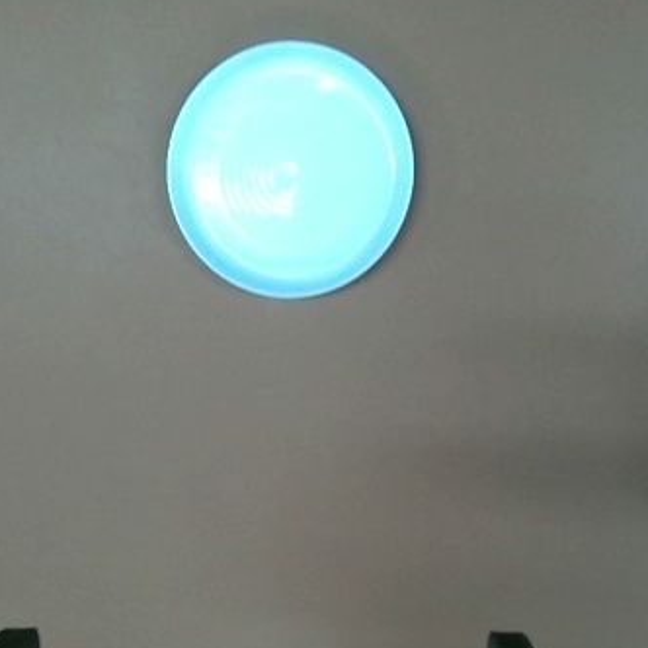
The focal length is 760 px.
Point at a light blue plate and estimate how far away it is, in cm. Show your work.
Location: (289, 161)
Edges: (290, 41), (290, 297)
Apparent size = 297 - 41 = 256 px
True size ~ 18.7 cm
Depth = focal length * true size / apparent size = 760 * 18.7 / 256 = 55.5 cm
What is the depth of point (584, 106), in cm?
55.6
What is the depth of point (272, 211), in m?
0.579
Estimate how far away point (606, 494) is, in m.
0.606
